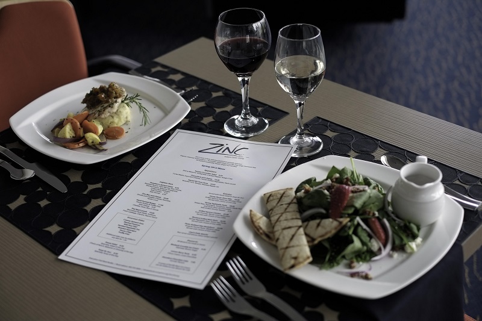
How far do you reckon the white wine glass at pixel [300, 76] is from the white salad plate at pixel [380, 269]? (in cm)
Around 31.7 cm, point to point.
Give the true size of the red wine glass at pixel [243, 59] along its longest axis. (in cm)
Maybe 19.5 cm.
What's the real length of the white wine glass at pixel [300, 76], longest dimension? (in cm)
About 18.7 cm.
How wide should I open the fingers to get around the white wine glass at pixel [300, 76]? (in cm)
About 6.6 cm, judging by the image.
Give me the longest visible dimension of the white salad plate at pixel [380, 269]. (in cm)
About 25.0 cm.
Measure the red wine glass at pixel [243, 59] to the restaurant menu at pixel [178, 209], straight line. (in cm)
I'd say 25.8 cm.
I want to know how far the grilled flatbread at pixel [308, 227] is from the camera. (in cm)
93.3 cm or so.
